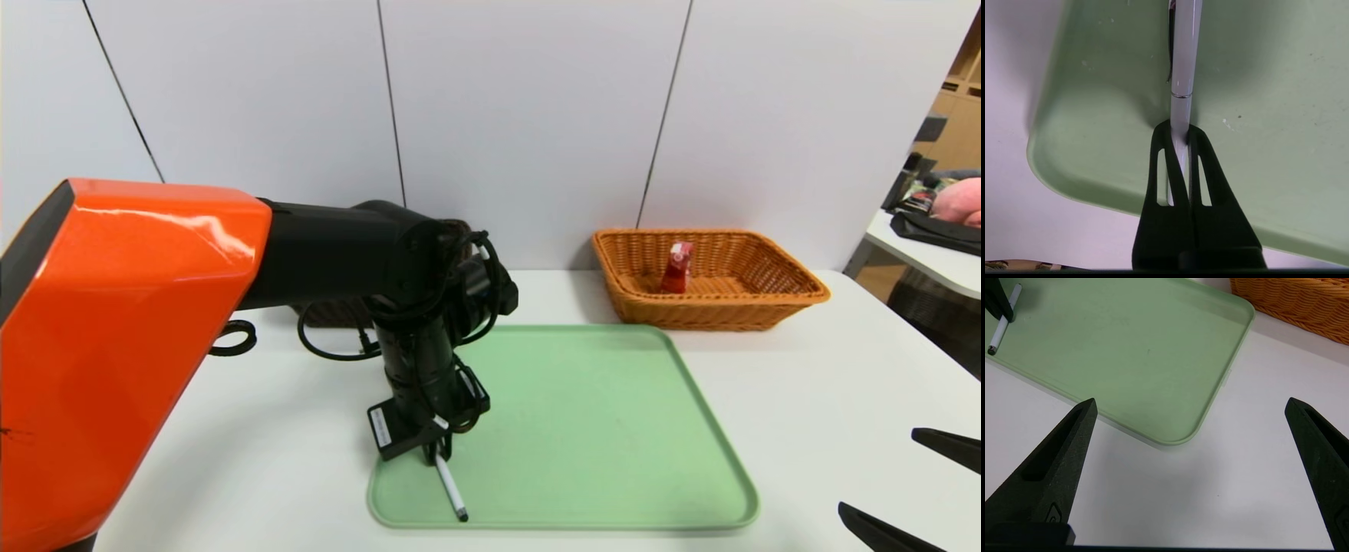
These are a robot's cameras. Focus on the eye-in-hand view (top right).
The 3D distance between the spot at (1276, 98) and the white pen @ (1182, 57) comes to 0.048 meters.
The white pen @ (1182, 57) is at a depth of 0.089 meters.
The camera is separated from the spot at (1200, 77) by 0.099 meters.
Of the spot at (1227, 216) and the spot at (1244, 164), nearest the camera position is the spot at (1227, 216).
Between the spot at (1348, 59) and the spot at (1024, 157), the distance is 0.157 meters.
